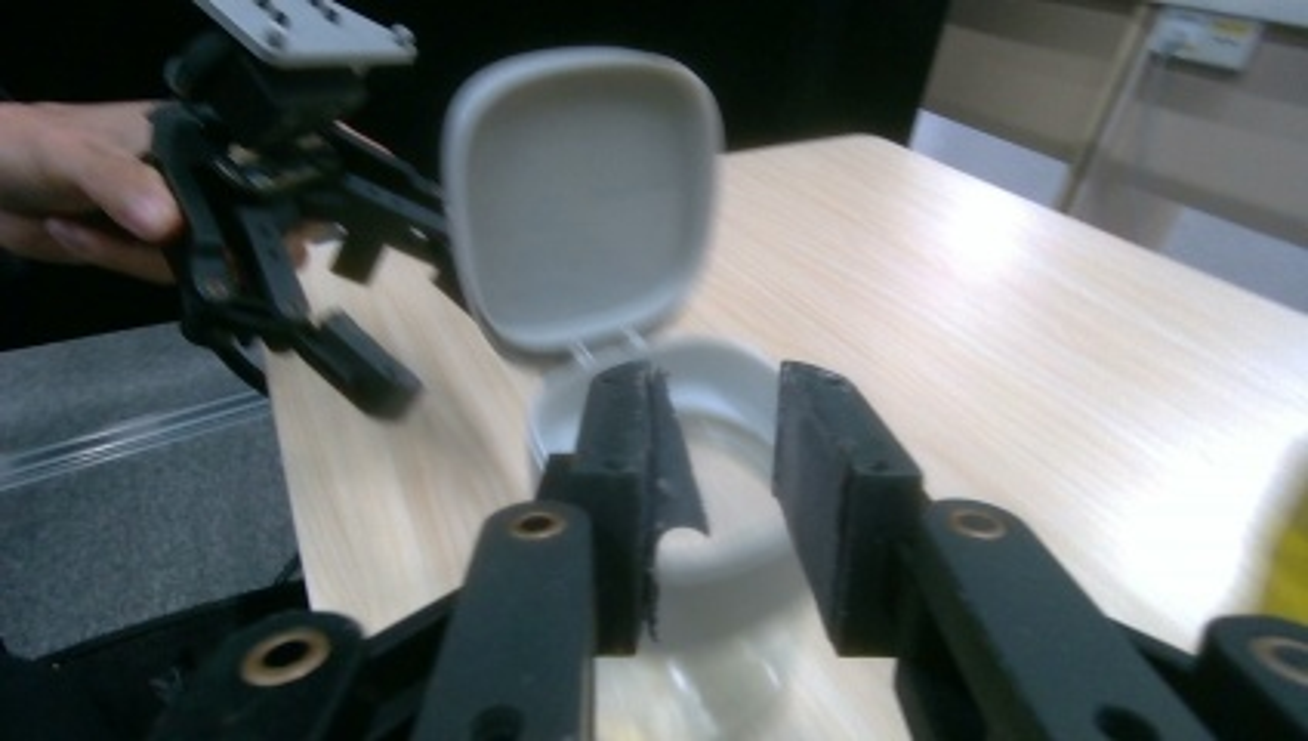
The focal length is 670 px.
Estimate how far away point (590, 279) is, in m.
0.197
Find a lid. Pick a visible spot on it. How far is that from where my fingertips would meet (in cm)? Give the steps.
Where the fingertips would meet: at (706, 409), depth ≈ 11.2 cm
Lid: at (584, 128), depth ≈ 17.9 cm
Ahead = object depth − fingertip depth = 17.9 − 11.2 = 6.7 cm
Right of the fingertips ≈ -2.7 cm
Down from the fingertips ≈ -7.1 cm
Total distance = √(ahead² + right² + down²) = √(6.7² + (-2.7)² + (-7.1)²) = 10.1 cm
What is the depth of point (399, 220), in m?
0.267
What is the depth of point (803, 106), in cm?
133.1
